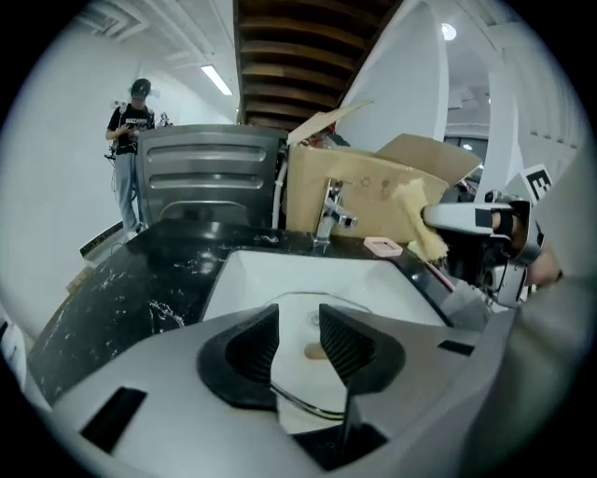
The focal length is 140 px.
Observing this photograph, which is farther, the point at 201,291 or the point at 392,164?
the point at 392,164

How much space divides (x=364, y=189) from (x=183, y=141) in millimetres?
566

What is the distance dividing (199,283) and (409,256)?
57.1 centimetres

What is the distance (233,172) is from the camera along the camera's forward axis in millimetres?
412

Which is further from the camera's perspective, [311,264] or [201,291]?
[311,264]

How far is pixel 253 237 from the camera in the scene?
344 millimetres

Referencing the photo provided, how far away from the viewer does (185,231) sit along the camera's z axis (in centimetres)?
30.7

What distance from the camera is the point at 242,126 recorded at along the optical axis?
1.146 ft

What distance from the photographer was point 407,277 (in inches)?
12.22

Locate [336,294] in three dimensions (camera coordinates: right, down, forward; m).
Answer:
(0.105, 0.162, 0.375)

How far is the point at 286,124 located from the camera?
1778 millimetres

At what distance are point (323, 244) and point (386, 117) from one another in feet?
3.871

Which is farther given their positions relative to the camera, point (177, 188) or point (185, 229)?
point (177, 188)

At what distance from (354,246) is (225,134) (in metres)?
0.521

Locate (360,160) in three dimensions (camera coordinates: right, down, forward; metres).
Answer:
(0.153, -0.192, 0.309)

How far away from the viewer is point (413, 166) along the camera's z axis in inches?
19.38

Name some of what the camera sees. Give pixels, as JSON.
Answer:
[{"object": "person", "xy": [130, 140]}]

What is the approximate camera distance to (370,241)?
1.364 feet
